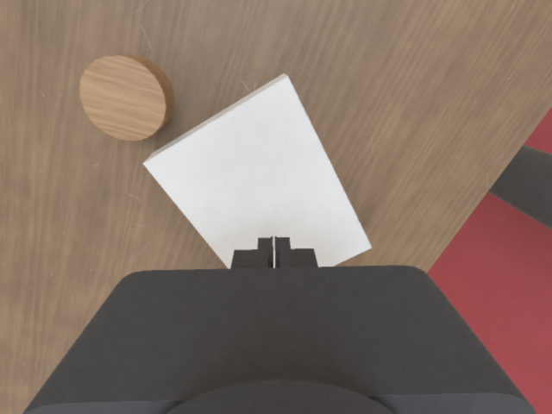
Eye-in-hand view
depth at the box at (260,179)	21.6 cm
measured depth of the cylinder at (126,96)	18.5 cm
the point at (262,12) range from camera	19.3 cm
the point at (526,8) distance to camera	20.4 cm
